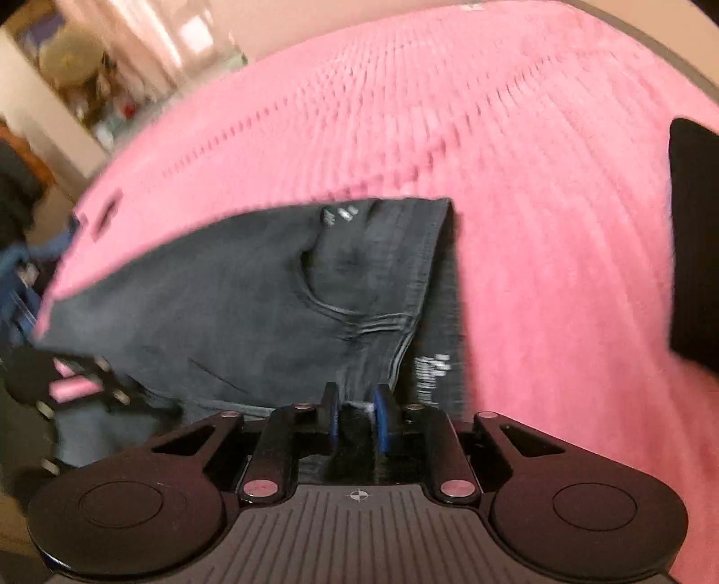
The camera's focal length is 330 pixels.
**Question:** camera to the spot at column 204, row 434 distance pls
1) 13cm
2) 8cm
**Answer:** 2

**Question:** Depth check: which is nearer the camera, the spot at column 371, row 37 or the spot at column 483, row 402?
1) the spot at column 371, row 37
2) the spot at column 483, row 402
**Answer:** 2

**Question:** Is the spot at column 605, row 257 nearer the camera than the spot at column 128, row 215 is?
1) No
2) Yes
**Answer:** 2

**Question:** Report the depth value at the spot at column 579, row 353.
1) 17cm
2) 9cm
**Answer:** 1

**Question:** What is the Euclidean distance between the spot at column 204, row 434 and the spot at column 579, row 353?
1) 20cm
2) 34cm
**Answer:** 1

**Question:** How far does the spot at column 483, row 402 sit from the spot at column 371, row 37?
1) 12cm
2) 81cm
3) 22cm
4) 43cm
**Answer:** 2

